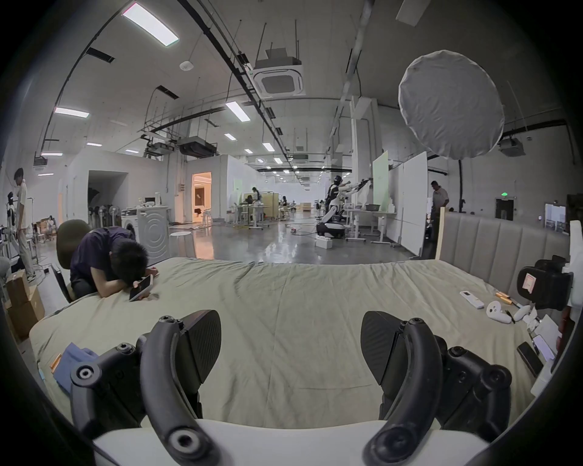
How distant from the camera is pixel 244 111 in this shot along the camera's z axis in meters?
3.82

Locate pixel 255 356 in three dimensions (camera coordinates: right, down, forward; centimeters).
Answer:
(-8.7, 29.6, 34.2)

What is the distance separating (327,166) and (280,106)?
127.72 inches

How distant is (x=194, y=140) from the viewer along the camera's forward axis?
5226mm

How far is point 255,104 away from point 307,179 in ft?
12.81

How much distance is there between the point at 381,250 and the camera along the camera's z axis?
10.134 feet

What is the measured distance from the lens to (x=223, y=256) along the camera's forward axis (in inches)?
112.74

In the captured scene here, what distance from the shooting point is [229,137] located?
6.63m

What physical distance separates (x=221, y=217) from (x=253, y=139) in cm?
381.0

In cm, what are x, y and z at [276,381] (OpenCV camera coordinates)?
(-3.2, 30.9, 27.4)

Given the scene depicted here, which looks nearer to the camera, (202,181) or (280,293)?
(280,293)

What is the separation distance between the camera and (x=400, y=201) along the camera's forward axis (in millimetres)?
3207

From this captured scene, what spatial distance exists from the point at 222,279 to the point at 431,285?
3.338 feet

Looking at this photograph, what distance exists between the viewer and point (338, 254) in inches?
114.35

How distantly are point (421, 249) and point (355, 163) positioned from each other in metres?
4.27

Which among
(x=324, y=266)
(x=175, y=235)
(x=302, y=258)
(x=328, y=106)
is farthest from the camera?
(x=328, y=106)

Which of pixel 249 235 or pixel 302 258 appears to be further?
pixel 249 235

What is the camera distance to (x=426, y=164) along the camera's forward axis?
2.03m

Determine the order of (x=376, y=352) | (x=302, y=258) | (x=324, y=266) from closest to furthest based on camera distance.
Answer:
(x=376, y=352), (x=324, y=266), (x=302, y=258)

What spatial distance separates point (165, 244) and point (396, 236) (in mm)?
4450

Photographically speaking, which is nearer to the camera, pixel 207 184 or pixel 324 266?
pixel 324 266

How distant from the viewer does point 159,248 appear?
210.1 cm

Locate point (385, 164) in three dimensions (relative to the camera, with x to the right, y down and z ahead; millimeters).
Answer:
(2187, -1624, 3449)
